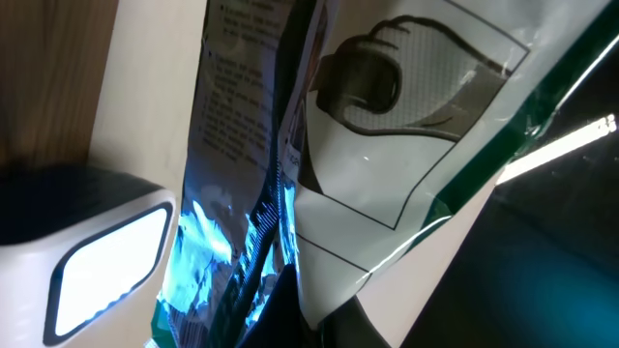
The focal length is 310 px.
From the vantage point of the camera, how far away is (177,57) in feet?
0.82

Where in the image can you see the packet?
(387, 174)

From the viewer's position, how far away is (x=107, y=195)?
0.639 ft

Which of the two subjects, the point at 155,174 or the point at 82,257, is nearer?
the point at 82,257

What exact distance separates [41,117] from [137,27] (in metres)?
0.10

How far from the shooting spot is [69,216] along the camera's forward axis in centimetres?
16.6

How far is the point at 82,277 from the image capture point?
175 millimetres

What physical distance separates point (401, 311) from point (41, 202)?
32.8cm

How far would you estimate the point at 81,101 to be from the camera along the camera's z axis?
9.34 inches

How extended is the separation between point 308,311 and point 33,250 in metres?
0.14

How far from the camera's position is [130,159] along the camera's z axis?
0.28 m

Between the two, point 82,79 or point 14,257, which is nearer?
point 14,257

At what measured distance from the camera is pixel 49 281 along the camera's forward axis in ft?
0.51

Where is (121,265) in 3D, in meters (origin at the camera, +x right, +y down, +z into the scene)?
(-0.121, 0.061, 0.204)

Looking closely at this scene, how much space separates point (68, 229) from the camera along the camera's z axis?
0.16 meters

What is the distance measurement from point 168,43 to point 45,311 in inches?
7.65

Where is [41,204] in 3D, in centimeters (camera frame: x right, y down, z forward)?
(-14.7, 1.8, 17.2)

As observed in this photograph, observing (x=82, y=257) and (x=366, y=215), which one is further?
(x=82, y=257)
